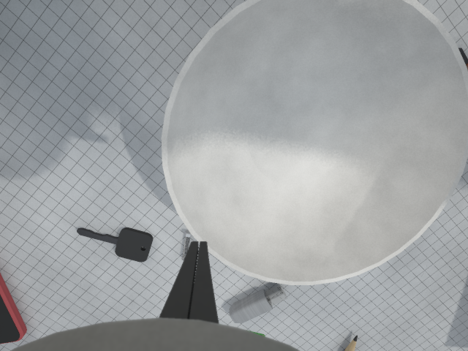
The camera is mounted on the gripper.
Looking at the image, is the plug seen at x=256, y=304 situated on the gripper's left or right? From what I can see, right.
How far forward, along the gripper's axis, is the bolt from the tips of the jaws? That'd be 9.6 cm.
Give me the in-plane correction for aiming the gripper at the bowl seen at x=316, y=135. The offset is 7.8 cm to the right and 2.3 cm up.
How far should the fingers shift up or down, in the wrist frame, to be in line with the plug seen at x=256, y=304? Just 11.9 cm down.
